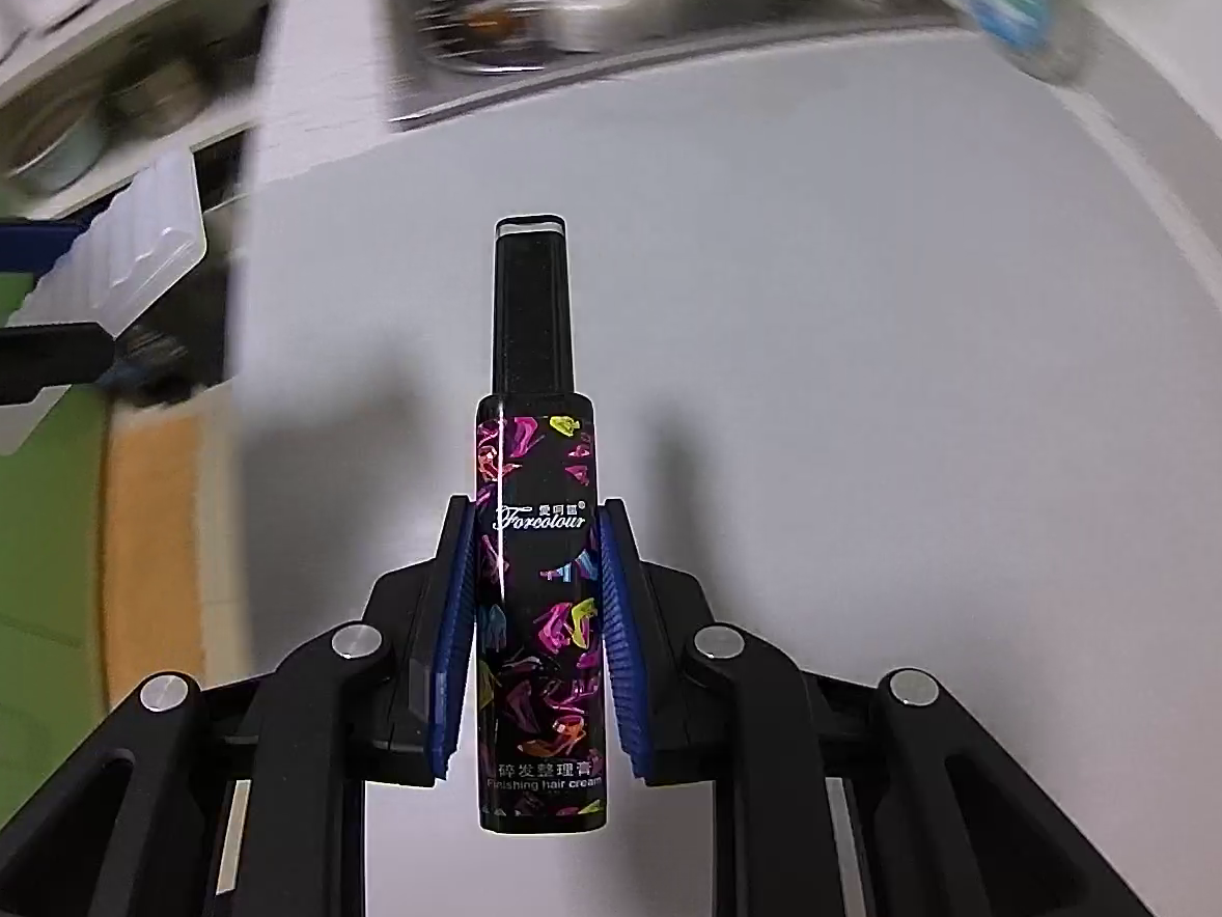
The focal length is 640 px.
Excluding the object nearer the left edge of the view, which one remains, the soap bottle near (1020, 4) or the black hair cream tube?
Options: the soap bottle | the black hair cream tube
the soap bottle
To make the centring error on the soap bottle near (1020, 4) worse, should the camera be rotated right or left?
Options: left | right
left
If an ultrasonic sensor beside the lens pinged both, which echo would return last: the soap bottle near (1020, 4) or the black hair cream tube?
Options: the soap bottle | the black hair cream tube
the soap bottle
